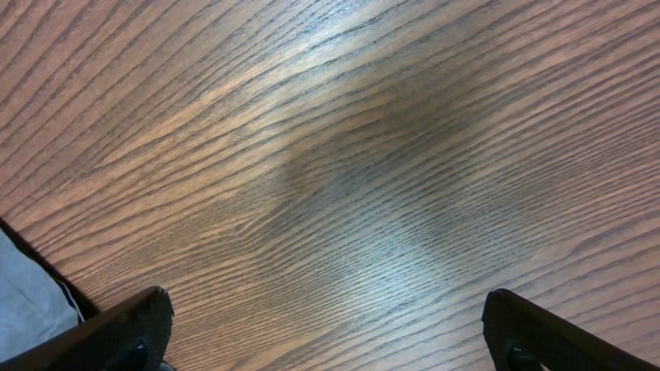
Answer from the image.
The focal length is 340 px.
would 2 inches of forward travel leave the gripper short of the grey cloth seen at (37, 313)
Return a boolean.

true

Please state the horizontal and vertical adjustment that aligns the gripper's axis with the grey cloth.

I'd say 8.6 inches left and 4.8 inches down.

